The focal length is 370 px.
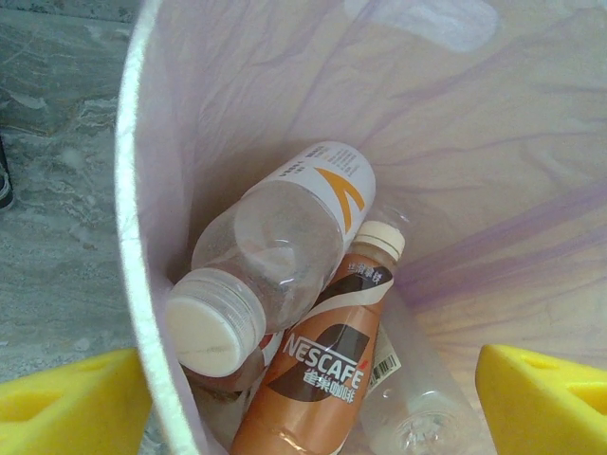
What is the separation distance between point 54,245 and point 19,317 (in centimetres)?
6.2

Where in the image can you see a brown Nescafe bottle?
[327, 380]

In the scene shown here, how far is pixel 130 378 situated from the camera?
8.3 cm

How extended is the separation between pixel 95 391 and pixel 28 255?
0.989 feet

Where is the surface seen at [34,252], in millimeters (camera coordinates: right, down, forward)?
(-228, 20, 306)

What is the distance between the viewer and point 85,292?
0.310 metres

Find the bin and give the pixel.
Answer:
[143,237]

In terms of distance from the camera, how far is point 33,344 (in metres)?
0.284

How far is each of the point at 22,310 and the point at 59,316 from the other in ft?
0.085

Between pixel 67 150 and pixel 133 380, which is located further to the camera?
pixel 67 150

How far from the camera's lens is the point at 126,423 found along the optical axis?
0.266 ft

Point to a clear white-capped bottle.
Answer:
(270, 248)

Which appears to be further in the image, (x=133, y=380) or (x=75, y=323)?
(x=75, y=323)

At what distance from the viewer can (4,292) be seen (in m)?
0.289

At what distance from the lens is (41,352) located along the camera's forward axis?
0.284 meters

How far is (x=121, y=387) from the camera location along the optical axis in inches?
3.12

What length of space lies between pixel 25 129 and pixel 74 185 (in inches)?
2.75

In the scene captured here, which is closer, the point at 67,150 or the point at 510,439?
the point at 510,439

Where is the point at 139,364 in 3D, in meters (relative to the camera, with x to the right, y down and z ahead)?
(-0.039, 0.032, 0.086)

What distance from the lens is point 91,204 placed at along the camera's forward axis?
0.338 metres
